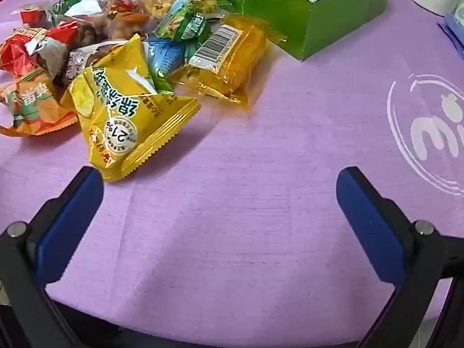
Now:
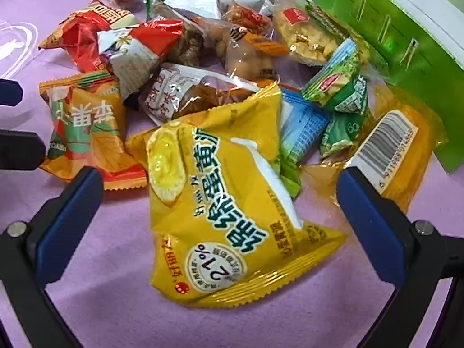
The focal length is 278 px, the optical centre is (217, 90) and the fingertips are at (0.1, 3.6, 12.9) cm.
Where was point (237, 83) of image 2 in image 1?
[116, 43]
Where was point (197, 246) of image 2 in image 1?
[106, 124]
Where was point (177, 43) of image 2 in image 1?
[76, 34]
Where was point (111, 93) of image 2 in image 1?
[44, 78]
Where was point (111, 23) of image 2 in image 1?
[31, 38]
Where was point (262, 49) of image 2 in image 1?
[129, 19]
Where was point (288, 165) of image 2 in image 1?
[159, 80]
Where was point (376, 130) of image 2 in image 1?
[209, 39]
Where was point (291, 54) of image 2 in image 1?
[151, 17]
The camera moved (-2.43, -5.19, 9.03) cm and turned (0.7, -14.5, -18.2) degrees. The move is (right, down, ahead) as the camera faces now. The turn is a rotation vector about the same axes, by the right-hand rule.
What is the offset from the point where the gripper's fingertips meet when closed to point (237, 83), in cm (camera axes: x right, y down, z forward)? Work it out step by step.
In image 1: (116, 43)
Lens distortion: too large to triangulate
Depth ≈ 15.8 cm
Right of the camera = (x − centre x) × depth ÷ focal length = (237 − 217) × 15.8 ÷ 278 = 1.1 cm
Down from the camera = (y − centre y) × depth ÷ focal length = (83 − 90) × 15.8 ÷ 278 = -0.4 cm
From the fingertips = (right, down, depth) − fingertips = (1.1, -0.4, 15.8) − (0.1, 3.6, 12.9) = (1.0, -4.0, 2.9) cm
Between the fingers? no
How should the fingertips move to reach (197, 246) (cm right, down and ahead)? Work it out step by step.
In image 1: (106, 124)
Lens distortion: too large to triangulate
Depth ≈ 9.4 cm
Right of the camera ≈ -0.8 cm
Down from the camera ≈ 6.0 cm
From the fingertips = (right, down, depth) − fingertips = (-0.8, 6.0, 9.4) − (0.1, 3.6, 12.9) = (-0.9, 2.4, -3.5) cm
Between the fingers? maybe
